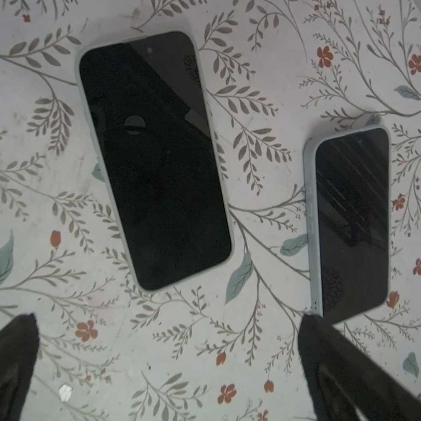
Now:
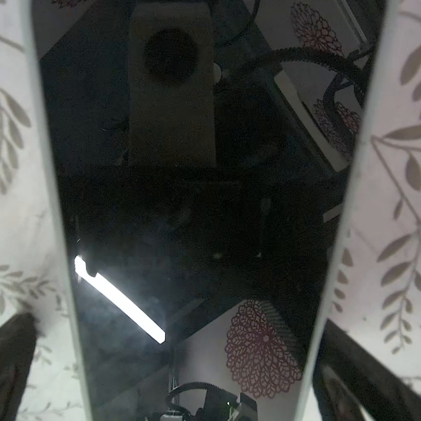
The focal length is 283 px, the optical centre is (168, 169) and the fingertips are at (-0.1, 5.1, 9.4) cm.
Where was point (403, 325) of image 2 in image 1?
[255, 178]
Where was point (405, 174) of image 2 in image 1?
[229, 107]
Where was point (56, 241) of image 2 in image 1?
[95, 168]
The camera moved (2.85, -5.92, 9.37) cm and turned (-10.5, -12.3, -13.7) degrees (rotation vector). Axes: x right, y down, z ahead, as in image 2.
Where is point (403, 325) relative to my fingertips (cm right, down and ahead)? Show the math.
In image 1: (255, 178)
Lens distortion: small
Without the rotation = (255, 178) rotated by (10.5, 12.3, 13.7) degrees = (329, 155)
Parallax in y = 155 - 325 = -170 px
Pixels from centre = 155 - 169 = -14 px
Depth = (focal length × move down - pixels from centre × move ahead) / parallax = (283 × (-5.92) - (-14) × 9.37) / (-170) = (-1675.36 - (-131.18)) / (-170) = -1544.18 / (-170) = 9.1 cm
Right of the camera ≈ 7.6 cm
Down from the camera ≈ 4.7 cm
From the fingertips = (right, down, depth) - fingertips = (7.6, 4.7, 9.1) - (-0.1, 5.1, 9.4) = (7.7, -0.4, -0.3) cm
Would the fingertips close on that exact spot? no
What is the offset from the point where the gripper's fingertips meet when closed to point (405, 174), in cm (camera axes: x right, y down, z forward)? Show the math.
In image 1: (229, 107)
Lens distortion: small, but non-square pixels can throw off triangulation
Estimated depth ≈ 7.8 cm
Right of the camera = (x - centre x) × depth / focal length = (405 - 168) × 7.8 / 283 = 6.5 cm
Down from the camera = (y - centre y) × depth / focal length = (174 - 169) × 7.8 / 283 = 0.1 cm
From the fingertips = (right, down, depth) - fingertips = (6.5, 0.1, 7.8) - (-0.1, 5.1, 9.4) = (6.6, -5.0, -1.6) cm
Would the fingertips close on that exact spot? no
